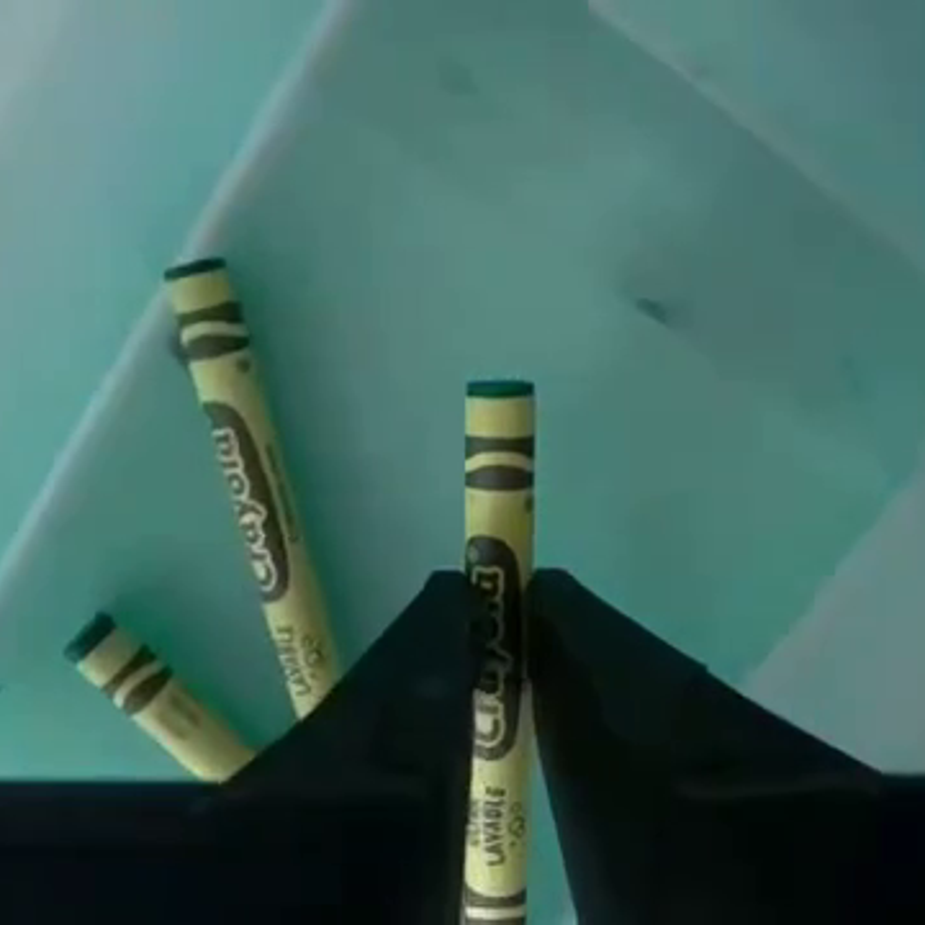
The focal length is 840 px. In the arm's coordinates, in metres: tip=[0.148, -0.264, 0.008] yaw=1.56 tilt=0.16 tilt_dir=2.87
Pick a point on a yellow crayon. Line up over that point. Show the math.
Yellow crayon: at (214, 345)
Going straight down, the gripper lands at: (489, 568)
Offset right in the picture: about -0.038 m
Offset up in the picture: about 0.035 m
Picture right, in the arm's axes = (cos(yaw), sin(yaw)) = (cos(1.56), sin(1.56)) = (0.011, 1.000)
Picture up, in the arm's axes = (-sin(yaw), cos(yaw)) = (-1.000, 0.011)
Move = offset right * picture right + offset up * picture up = -0.038 * (0.011, 1.000) + 0.035 * (-1.000, 0.011) = (-0.035, -0.038) m
New position = tip + move = (0.148, -0.264) + (-0.035, -0.038) = (0.113, -0.302) m
Distance to move = sqrt((-0.035)^2 + (-0.038)^2) = 0.052 m
Lined up before the move (within 0.02 m)? 0.052 >= 0.02, so no
